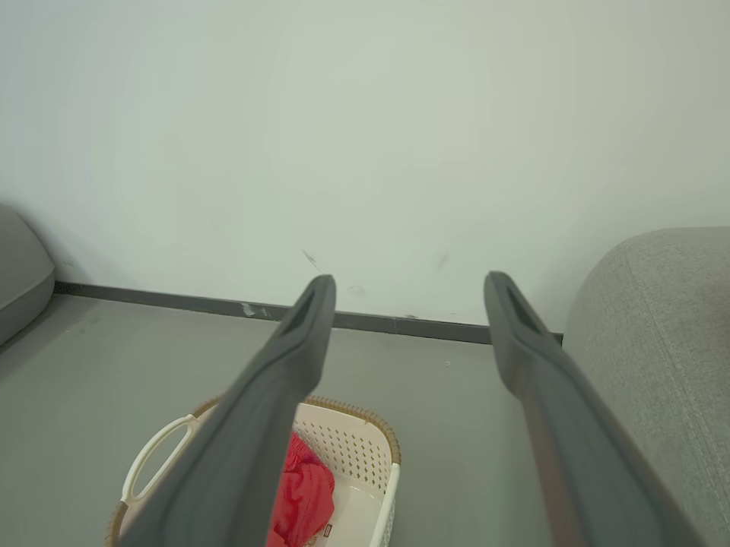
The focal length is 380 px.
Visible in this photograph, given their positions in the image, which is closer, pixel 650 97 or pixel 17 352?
pixel 650 97

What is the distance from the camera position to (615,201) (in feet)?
1.607

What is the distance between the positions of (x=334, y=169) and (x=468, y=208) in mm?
221

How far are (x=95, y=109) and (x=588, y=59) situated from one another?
2.646 feet

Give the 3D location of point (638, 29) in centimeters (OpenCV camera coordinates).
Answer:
(29.6, -26.5, 37.4)

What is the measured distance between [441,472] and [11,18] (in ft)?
3.401

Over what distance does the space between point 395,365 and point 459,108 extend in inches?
18.14

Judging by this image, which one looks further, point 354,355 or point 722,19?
point 354,355

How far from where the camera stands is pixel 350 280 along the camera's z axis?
0.740 m

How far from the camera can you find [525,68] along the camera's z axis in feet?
1.435

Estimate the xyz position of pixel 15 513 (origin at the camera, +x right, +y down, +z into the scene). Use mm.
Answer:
(-540, 372, 579)

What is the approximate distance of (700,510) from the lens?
0.619ft

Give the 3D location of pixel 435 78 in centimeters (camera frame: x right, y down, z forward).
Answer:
(9.2, -25.4, 47.9)

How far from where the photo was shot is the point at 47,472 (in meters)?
0.637

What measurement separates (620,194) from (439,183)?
24.9 cm

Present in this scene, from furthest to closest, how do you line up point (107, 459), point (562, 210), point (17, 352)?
point (17, 352) > point (107, 459) > point (562, 210)

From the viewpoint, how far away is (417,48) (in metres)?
0.466

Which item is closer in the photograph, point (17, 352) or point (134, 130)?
point (134, 130)

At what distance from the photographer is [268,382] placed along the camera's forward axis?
0.249ft

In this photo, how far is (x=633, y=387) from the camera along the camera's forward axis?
276 mm

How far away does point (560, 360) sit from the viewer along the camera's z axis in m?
0.072

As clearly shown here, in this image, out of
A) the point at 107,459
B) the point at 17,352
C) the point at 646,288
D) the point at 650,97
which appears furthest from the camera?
the point at 17,352

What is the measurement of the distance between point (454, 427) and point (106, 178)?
0.836m
